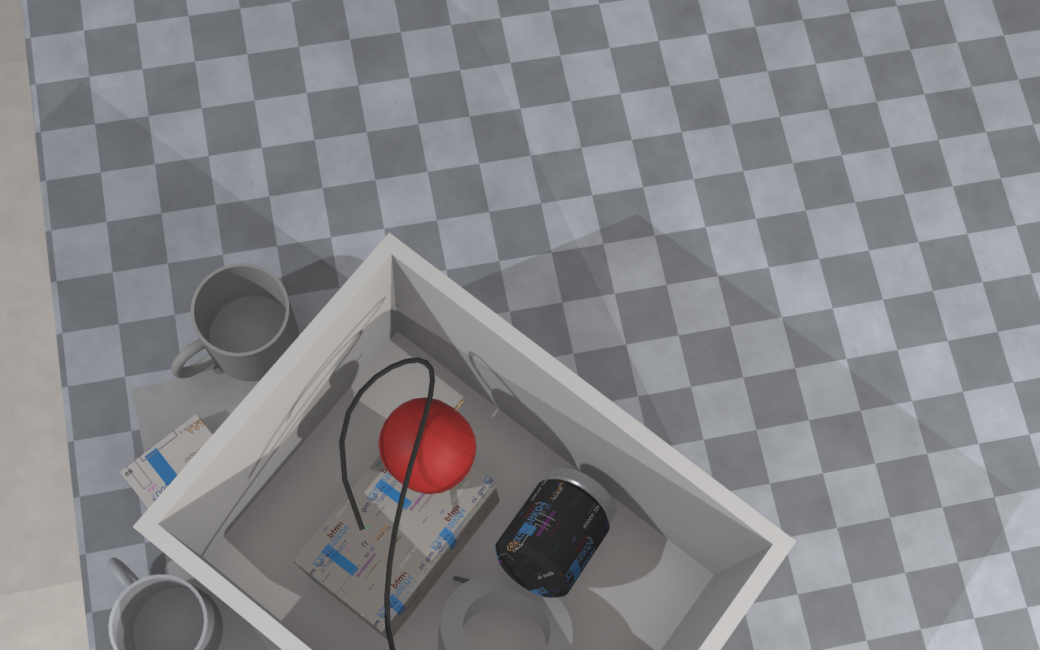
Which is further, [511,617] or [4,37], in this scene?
[4,37]

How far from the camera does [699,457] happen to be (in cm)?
125.4

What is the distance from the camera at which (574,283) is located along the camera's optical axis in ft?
4.251

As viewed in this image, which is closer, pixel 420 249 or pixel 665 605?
pixel 665 605

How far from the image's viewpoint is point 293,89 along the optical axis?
1.335 m

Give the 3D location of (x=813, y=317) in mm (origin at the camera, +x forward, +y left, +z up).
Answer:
(1302, -288, 8)

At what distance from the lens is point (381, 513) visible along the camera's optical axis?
1144 millimetres

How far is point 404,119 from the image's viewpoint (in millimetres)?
1334

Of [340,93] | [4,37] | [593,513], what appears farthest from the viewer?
[4,37]

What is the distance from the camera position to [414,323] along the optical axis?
1.197m

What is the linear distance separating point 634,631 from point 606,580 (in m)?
0.052

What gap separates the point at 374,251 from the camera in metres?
1.059

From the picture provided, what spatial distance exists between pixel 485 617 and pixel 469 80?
1.759ft

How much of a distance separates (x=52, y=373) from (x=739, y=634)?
4.518 feet

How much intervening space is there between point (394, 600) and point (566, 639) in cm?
15.3

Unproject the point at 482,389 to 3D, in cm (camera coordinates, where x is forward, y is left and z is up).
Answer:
(123.2, 3.5, -6.0)

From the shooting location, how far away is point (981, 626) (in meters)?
1.225
